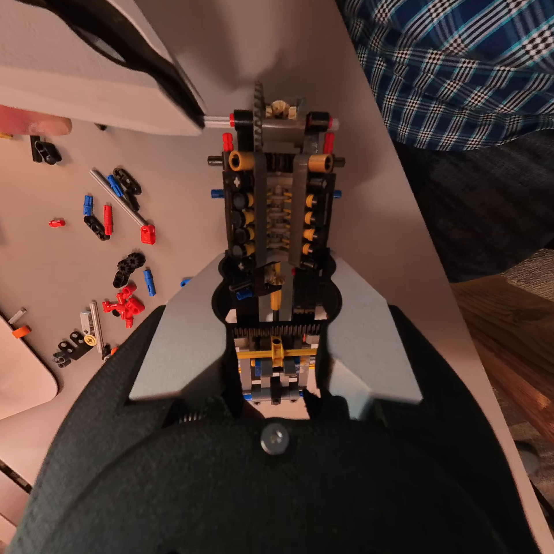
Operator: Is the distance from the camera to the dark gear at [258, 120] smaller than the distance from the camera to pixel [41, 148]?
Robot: Yes.
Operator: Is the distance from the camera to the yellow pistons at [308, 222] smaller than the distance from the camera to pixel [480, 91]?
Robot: Yes.
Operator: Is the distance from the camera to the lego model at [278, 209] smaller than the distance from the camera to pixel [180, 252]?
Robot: Yes.
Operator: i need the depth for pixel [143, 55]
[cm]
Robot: It's 8.2 cm away.
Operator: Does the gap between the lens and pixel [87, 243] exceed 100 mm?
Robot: Yes.
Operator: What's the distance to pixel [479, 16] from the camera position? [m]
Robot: Looks like 0.099 m.
